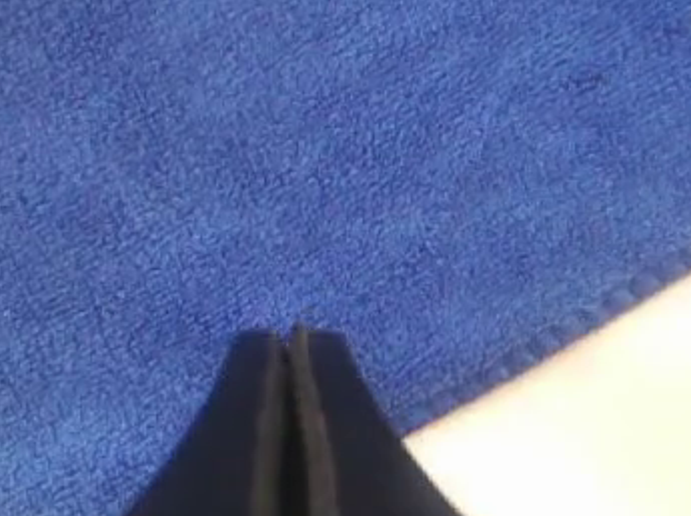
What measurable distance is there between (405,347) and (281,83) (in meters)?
0.05

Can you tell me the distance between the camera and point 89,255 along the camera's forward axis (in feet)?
0.50

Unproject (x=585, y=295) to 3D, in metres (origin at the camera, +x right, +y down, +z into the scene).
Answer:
(0.039, 0.006, 0.167)

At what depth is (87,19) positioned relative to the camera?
0.15 m

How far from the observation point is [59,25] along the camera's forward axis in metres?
0.15

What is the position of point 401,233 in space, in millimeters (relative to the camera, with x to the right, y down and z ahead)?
(9, -4, 161)

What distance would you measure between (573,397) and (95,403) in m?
0.08

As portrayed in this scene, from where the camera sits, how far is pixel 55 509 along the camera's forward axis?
0.502 ft

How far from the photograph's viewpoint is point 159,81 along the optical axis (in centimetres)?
15.2

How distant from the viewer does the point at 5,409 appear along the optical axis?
0.15 metres

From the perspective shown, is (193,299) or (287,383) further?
(193,299)

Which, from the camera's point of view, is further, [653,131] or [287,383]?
[653,131]

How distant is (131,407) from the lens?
15.6cm

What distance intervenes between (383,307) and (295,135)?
1.23 inches

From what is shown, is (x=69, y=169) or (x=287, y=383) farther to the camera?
(x=69, y=169)

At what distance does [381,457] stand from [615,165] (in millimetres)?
91

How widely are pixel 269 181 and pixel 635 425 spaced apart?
7.3 cm

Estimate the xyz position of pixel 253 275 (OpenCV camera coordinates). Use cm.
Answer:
(-1.5, 0.3, 15.8)

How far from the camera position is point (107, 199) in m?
0.15

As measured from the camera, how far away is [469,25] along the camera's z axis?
0.16 m

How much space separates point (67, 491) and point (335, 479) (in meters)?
0.08
